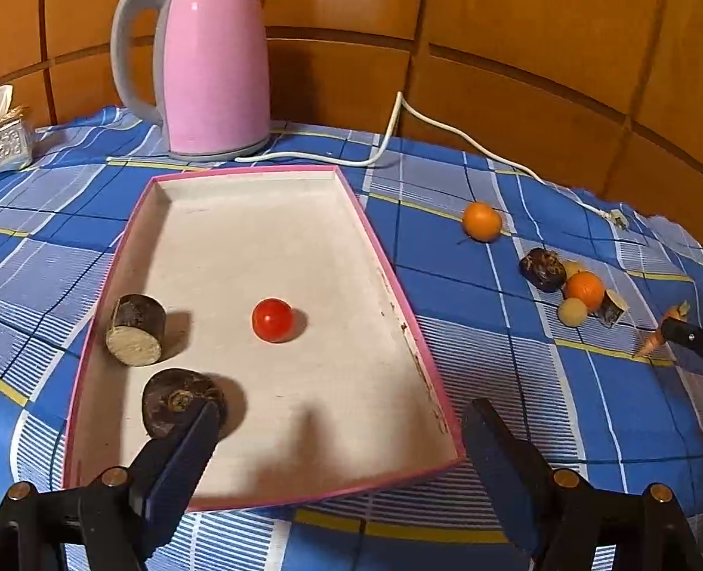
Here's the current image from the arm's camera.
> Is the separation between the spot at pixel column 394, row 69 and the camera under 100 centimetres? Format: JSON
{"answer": true}
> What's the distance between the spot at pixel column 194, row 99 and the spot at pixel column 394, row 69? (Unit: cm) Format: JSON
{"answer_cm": 30}
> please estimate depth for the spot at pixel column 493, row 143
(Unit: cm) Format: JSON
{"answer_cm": 54}
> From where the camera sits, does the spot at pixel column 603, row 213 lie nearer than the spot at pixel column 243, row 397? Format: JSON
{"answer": false}
